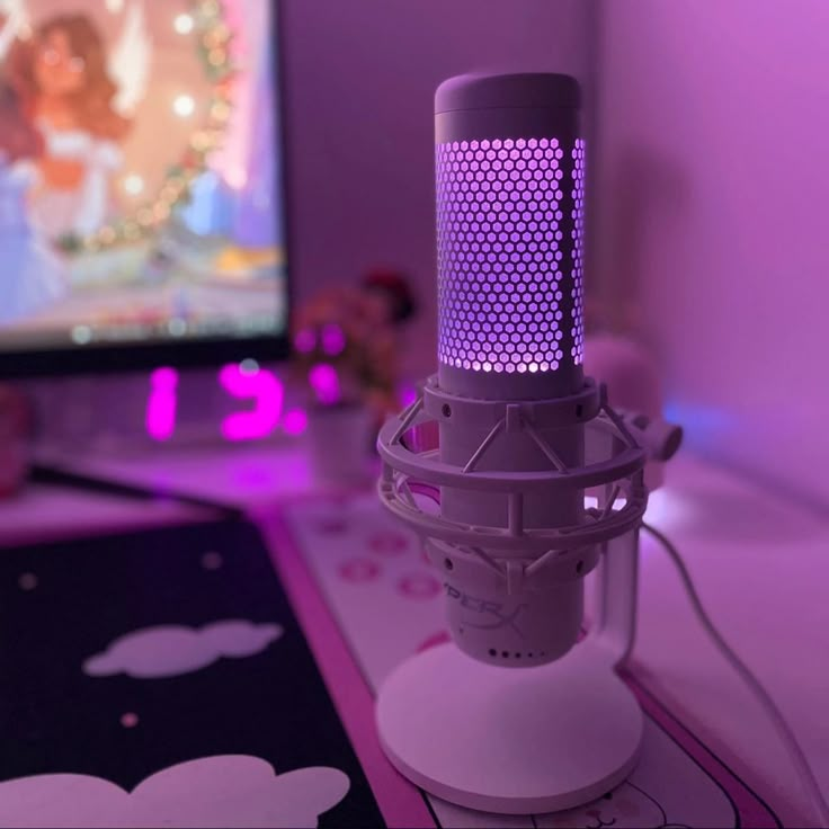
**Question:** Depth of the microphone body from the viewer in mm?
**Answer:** Somewhere near 486 millimetres.

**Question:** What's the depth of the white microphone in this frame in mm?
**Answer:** Its depth is about 477 millimetres.

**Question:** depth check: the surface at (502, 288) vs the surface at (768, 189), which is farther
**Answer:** The surface at (768, 189), I'd say.

